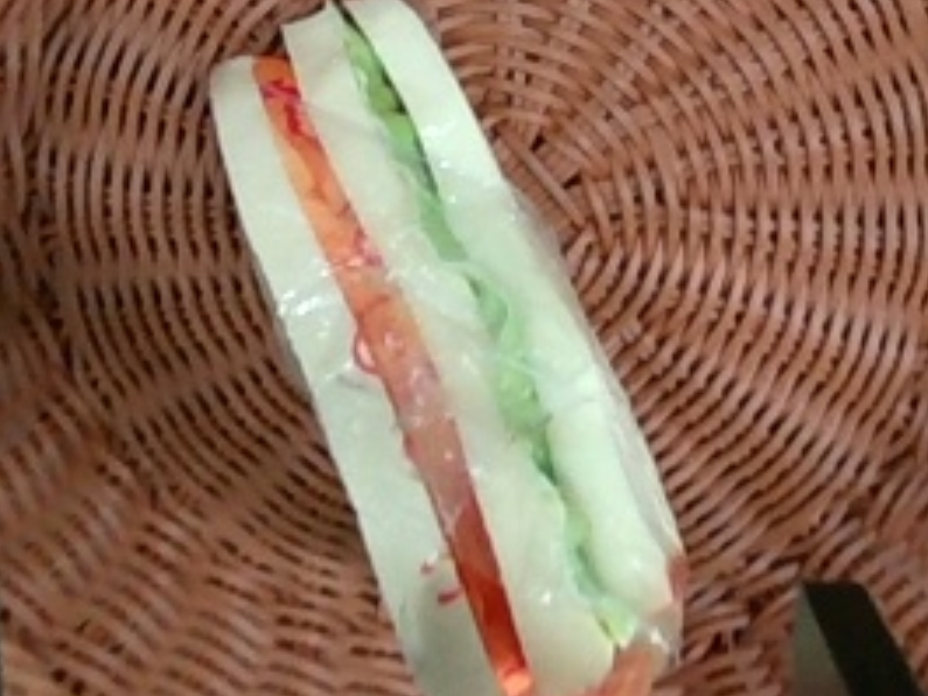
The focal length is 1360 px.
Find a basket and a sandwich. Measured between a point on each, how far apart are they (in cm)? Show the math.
Basket: at (884, 12), depth ≈ 29.7 cm
Sandwich: at (449, 361), depth ≈ 23.9 cm
Difference in the image plane ≈ 11.5 cm
Depth difference = 29.7 - 23.9 = 5.8 cm
Distance = √(difference in the image plane² + depth difference²) = √(11.5² + 5.8²) = 12.9 cm
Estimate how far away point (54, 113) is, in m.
0.313
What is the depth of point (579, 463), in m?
0.226
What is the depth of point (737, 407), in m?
0.314
